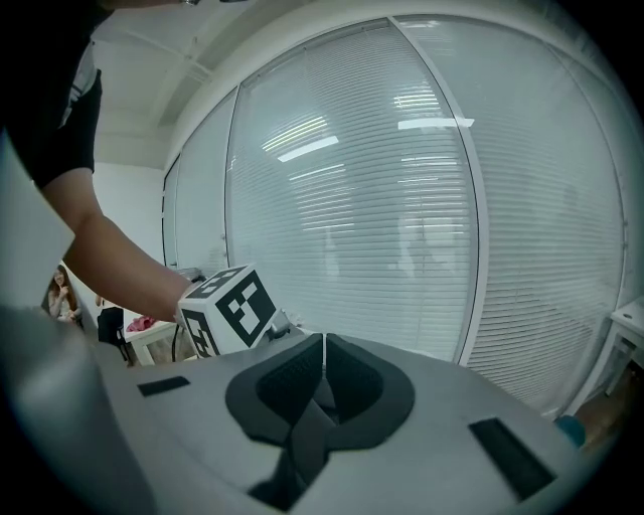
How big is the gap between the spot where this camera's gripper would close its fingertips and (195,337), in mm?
121

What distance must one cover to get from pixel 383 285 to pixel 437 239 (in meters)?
0.224

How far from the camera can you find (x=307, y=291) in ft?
2.016

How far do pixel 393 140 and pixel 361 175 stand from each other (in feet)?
0.552

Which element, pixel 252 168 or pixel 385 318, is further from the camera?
pixel 252 168

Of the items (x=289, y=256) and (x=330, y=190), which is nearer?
(x=330, y=190)

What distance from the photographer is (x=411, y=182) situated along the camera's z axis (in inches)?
16.19

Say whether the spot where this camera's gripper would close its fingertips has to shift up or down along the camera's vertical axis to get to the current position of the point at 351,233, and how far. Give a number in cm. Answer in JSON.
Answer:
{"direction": "up", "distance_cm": 13.3}

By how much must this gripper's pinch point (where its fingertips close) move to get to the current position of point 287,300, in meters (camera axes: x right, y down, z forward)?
(-0.155, 0.143, 0.559)

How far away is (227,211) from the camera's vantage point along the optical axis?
2.526 feet

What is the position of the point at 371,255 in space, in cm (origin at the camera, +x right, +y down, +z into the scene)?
(16.3, -0.4, 49.4)

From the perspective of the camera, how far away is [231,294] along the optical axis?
0.395ft

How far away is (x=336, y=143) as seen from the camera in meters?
0.491

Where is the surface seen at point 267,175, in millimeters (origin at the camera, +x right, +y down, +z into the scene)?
(-260, -381, 637)

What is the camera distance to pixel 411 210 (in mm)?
424

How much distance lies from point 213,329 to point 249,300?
4.3 cm

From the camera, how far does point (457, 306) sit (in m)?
0.387

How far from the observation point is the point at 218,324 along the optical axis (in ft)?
0.335

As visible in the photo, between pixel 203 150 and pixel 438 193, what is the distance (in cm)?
155.4

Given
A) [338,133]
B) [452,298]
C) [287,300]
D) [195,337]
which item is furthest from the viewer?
[287,300]

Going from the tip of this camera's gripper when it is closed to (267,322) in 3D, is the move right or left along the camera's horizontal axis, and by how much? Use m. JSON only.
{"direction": "left", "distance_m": 0.052}

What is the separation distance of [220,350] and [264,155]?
81.0 centimetres

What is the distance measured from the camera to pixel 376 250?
0.485m

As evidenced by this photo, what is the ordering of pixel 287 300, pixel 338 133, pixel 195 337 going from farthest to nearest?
pixel 287 300, pixel 338 133, pixel 195 337

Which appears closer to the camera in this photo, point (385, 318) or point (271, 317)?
point (271, 317)

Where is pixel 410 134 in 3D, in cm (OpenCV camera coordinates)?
(28.9, -40.8, 38.2)

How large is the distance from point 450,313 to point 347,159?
2.080 feet
